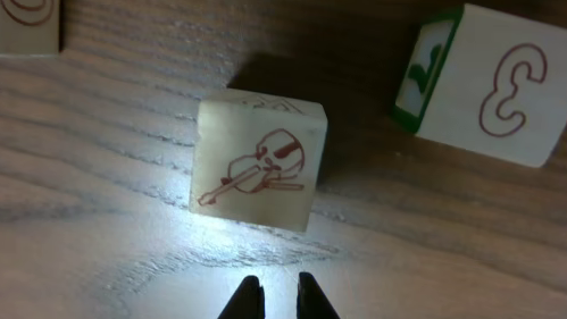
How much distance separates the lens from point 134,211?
0.417ft

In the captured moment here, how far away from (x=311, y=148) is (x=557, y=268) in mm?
101

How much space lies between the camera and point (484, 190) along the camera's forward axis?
0.119m

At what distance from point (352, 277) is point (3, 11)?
0.128 meters

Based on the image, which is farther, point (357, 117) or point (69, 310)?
point (69, 310)

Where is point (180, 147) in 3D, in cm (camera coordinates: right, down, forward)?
(-3.4, -0.4, 12.0)

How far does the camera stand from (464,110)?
0.272 ft

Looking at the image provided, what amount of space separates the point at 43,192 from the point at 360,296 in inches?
4.68

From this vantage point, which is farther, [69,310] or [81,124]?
[69,310]

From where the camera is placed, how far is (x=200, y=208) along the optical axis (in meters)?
0.093

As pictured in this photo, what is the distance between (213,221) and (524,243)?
0.343 feet

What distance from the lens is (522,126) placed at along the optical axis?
0.273 feet

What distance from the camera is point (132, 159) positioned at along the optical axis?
0.122 m

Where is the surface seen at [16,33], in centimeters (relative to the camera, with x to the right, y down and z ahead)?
(-7.0, -3.3, 9.4)

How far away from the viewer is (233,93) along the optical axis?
0.098 metres

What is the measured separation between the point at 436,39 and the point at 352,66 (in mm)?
27

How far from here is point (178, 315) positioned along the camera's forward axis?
0.452 ft

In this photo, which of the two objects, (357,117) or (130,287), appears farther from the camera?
(130,287)

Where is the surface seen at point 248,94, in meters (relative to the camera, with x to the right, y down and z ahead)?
(-0.010, -0.017, 0.100)

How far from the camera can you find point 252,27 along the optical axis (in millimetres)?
109

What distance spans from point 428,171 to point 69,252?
13.0cm
